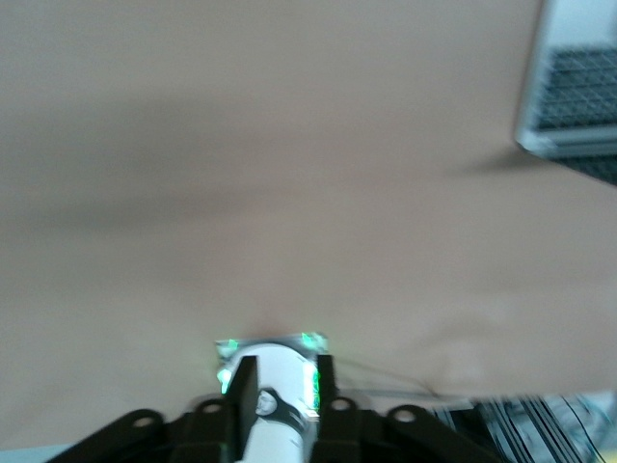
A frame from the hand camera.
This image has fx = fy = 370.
**From where this photo was taken, how far away is the point at (204, 97)? No need to be exact. Spell it out.**
Four hundred fifty-five millimetres

**For the point at (412, 311) and the point at (592, 178), whose distance to the camera is larger?**
The point at (412, 311)

**What's the camera depth reading for the point at (474, 230)? No need to be exact. Spell it out.**
Five hundred seventy-seven millimetres

**Quick sanity check: the point at (413, 78) more than 200 millimetres out from the camera? (Y/N)**
Y

**distance the point at (413, 78) and the point at (474, 230)
No need to be exact. Spell it out.**
Two hundred fifty-five millimetres

**Work out how far the point at (376, 109) is from the camera's viewpoint. No need to be exact. Spell it out.**
Four hundred seventy-four millimetres

**what is distance of the point at (511, 275) to the camera
No need to be exact. Spell it out.**
Six hundred thirty millimetres

**In the actual world, the point at (412, 311) is how far from the point at (376, 109)? No need to be exact. Spell it out.**
Three hundred sixty millimetres

